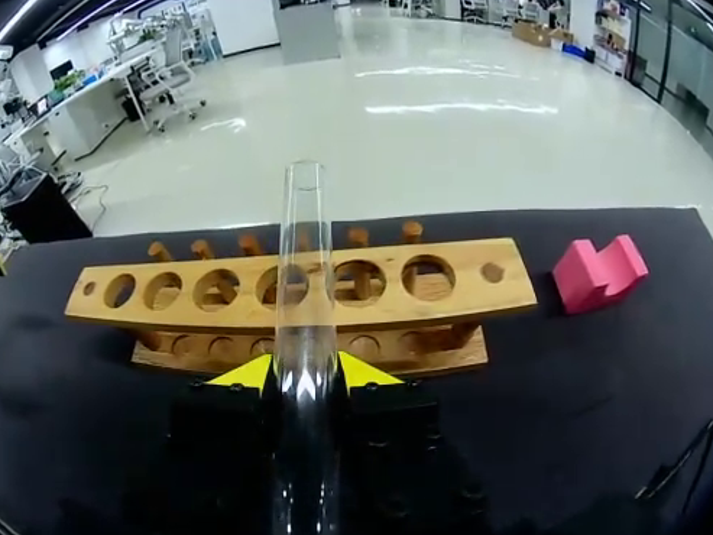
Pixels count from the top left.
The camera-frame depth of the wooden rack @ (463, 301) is 11 cm.
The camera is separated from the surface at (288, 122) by 202 cm.
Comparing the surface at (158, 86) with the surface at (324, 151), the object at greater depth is the surface at (158, 86).
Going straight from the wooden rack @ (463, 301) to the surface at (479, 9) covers 694 cm.
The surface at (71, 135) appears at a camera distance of 196 cm.
